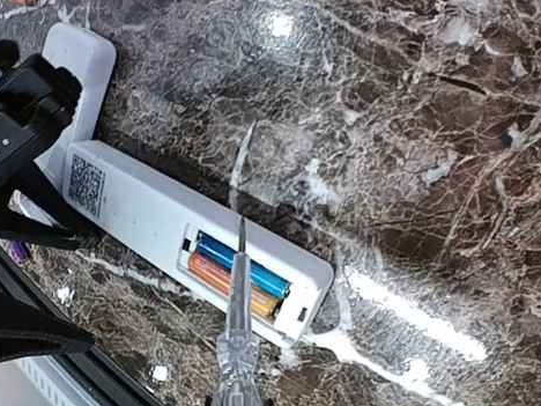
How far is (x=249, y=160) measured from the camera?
0.547 ft

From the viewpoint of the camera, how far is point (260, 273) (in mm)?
148

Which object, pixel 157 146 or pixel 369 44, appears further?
pixel 157 146

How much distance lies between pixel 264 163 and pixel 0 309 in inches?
4.98

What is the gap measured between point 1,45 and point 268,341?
0.165 m

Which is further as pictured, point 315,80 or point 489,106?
point 315,80

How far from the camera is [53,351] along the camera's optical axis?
167mm

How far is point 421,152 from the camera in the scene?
0.444 ft

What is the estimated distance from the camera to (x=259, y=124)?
0.162 meters

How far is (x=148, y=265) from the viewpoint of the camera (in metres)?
0.205

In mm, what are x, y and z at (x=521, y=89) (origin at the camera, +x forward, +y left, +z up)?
(115, -87, 40)

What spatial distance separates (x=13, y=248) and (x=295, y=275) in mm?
239

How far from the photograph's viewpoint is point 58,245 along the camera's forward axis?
211mm

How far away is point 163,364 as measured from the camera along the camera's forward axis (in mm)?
214

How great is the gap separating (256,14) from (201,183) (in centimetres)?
7.9

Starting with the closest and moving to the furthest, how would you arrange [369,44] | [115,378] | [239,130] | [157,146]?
1. [369,44]
2. [239,130]
3. [157,146]
4. [115,378]

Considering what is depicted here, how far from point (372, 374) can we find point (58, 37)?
23.4cm

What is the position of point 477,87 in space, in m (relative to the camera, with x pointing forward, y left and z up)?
(0.122, -0.073, 0.041)

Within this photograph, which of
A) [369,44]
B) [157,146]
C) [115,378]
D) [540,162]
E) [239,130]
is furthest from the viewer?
[115,378]

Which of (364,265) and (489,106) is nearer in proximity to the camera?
(489,106)

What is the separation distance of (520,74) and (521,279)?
72 millimetres

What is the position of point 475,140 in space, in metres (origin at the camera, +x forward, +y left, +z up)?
(0.126, -0.072, 0.023)

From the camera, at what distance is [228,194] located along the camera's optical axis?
17.4 cm
